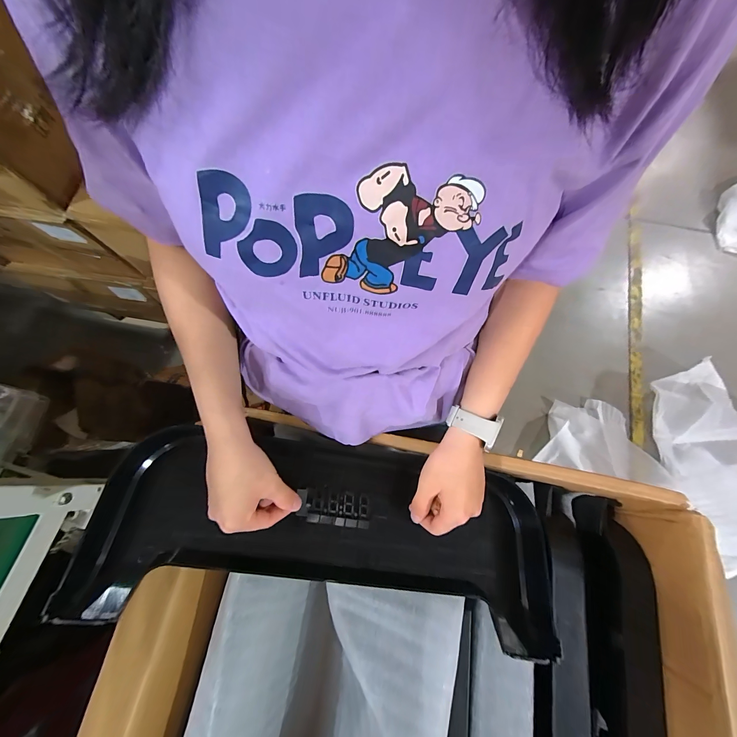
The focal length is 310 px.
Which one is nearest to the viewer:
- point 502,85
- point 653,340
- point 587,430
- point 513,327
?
point 502,85

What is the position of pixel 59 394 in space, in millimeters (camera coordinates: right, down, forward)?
(-1068, 89, 1076)

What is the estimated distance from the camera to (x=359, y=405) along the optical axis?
317mm

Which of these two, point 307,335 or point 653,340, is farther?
point 653,340

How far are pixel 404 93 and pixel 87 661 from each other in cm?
130.5

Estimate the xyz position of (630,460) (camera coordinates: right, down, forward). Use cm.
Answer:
(97.7, 34.1, 116.3)

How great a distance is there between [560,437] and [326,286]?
1235 mm

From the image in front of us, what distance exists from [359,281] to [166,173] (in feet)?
0.383

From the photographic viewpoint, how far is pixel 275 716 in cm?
37.8

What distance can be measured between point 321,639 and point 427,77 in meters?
0.628

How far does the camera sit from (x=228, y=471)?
28.5 centimetres

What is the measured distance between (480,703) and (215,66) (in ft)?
1.922

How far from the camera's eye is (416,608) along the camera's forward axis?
359 mm

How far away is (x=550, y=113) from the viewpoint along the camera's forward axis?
0.142 metres

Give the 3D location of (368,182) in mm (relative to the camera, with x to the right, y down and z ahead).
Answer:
(0, -94, 157)

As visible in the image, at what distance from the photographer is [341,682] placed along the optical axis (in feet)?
1.408

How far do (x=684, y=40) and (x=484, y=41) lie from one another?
0.289ft

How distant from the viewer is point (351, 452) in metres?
0.451

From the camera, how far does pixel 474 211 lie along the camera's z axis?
0.535 ft

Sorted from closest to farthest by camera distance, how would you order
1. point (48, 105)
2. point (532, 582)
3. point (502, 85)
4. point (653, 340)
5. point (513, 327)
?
point (502, 85) < point (513, 327) < point (532, 582) < point (48, 105) < point (653, 340)

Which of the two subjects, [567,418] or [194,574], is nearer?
[194,574]

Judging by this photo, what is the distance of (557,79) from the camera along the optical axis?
134 millimetres

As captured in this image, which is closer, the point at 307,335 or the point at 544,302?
the point at 307,335
